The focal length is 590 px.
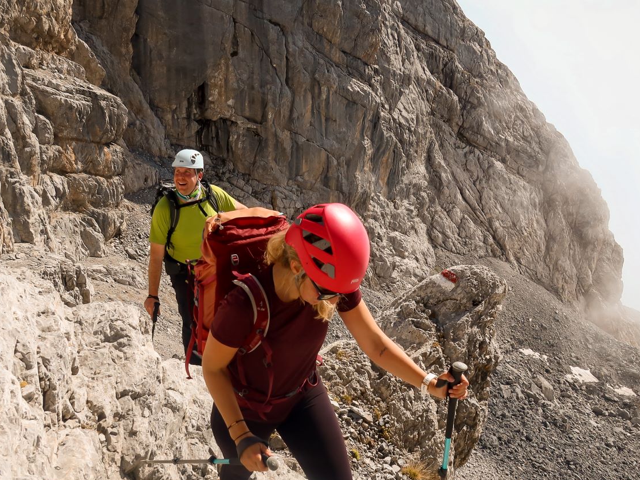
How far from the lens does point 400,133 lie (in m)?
41.0

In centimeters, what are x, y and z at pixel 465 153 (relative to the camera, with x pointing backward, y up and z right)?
(-4663, 670, 1134)

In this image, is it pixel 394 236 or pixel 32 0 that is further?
pixel 394 236

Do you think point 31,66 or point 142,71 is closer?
point 31,66

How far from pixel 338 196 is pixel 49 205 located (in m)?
19.9

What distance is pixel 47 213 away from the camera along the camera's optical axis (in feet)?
64.4

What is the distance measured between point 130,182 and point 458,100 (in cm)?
2919

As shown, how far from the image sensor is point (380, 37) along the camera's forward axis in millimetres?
38953

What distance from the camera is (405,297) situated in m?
10.7

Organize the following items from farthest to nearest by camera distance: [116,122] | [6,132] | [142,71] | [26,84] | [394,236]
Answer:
[394,236]
[142,71]
[116,122]
[26,84]
[6,132]

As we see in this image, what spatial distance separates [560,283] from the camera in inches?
2013

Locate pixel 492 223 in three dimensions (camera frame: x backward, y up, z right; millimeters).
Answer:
(-45756, 1234, 13274)

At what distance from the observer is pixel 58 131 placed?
21464 mm

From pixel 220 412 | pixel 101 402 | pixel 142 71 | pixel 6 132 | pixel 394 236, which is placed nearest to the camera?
pixel 220 412

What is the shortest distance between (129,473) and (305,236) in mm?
2754

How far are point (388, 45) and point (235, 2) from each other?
12.0m

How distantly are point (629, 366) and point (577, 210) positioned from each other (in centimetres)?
2630

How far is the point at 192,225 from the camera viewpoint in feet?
18.8

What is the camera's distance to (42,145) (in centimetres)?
2012

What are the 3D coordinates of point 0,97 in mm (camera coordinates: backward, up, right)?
(-15860, 3823, -8635)

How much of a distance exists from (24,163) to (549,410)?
68.8 ft

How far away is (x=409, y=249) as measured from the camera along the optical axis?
3867 centimetres

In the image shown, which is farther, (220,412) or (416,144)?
(416,144)
